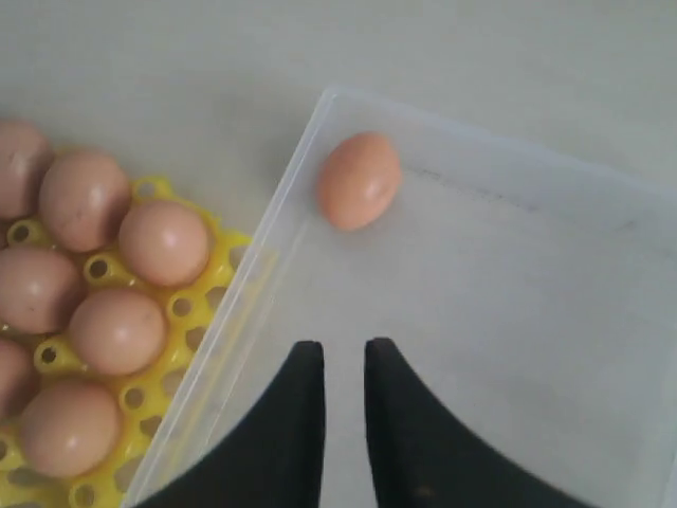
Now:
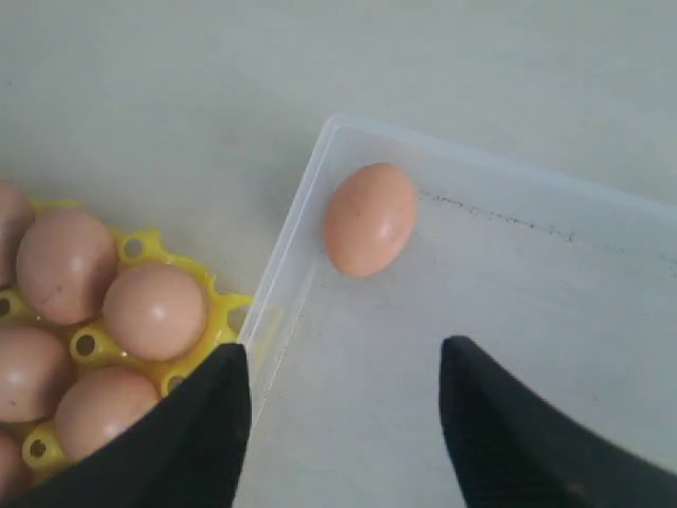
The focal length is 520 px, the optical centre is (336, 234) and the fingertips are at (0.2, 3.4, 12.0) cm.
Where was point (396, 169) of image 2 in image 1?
[384, 138]
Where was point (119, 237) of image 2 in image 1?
[132, 180]
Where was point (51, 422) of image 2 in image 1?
[63, 334]
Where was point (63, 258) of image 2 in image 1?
[83, 189]
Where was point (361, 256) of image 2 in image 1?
[349, 212]
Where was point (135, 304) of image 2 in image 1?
[149, 230]
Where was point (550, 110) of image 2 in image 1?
[518, 101]
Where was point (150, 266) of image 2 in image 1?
[162, 203]
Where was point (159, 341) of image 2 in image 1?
[167, 267]
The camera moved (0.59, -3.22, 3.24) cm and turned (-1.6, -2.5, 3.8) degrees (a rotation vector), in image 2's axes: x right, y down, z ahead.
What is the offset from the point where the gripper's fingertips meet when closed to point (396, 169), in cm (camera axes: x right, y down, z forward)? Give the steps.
Match in image 1: (384, 138)
Lens distortion: small
Without the rotation = (384, 138) rotated by (1.6, 2.5, -3.8) degrees = (400, 119)
Shift in y = 119 - 169 = -50 px
Pixels from centre = 119 - 234 = -115 px
Depth = (focal length * move down - pixels from centre * move ahead) / shift = (520 * (-3.22) - (-115) * 3.24) / (-50) = (-1674.4 - (-372.6)) / (-50) = -1301.8 / (-50) = 26.0 cm
Right of the camera = (x - centre x) * depth / focal length = (396 - 336) * 26.0 / 520 = 3.0 cm
Down from the camera = (y - centre y) * depth / focal length = (169 - 234) * 26.0 / 520 = -3.2 cm
Offset = (right, down, depth) - fingertips = (3.0, -3.2, 26.0) - (0.2, 3.4, 12.0) = (2.8, -6.6, 14.0) cm
Between the fingers? no
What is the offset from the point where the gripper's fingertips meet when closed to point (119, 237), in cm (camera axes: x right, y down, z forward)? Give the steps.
Match in image 1: (132, 180)
Lens distortion: small
Without the rotation = (132, 180) rotated by (1.6, 2.5, -3.8) degrees = (154, 179)
Shift in y = 179 - 237 = -58 px
Pixels from centre = 179 - 234 = -55 px
Depth = (focal length * move down - pixels from centre * move ahead) / shift = (520 * (-3.22) - (-55) * 3.24) / (-58) = (-1674.4 - (-178.2)) / (-58) = -1496.2 / (-58) = 25.8 cm
Right of the camera = (x - centre x) * depth / focal length = (119 - 336) * 25.8 / 520 = -10.8 cm
Down from the camera = (y - centre y) * depth / focal length = (237 - 234) * 25.8 / 520 = 0.1 cm
Offset = (right, down, depth) - fingertips = (-10.8, 0.1, 25.8) - (0.2, 3.4, 12.0) = (-11.0, -3.3, 13.8) cm
Between the fingers? no
